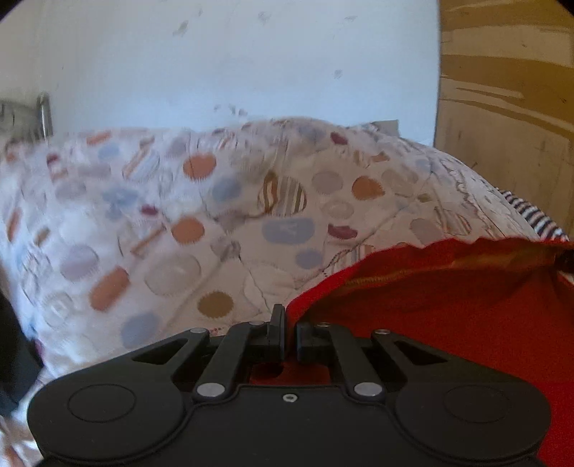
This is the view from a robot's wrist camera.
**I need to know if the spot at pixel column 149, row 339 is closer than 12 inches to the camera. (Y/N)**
Y.

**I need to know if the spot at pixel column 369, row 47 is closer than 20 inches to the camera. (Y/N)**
N.

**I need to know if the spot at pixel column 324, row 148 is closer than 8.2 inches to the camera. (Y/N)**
N.

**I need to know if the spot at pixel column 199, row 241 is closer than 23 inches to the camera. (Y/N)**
Y.

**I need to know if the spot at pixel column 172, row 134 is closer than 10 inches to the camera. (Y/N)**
N.

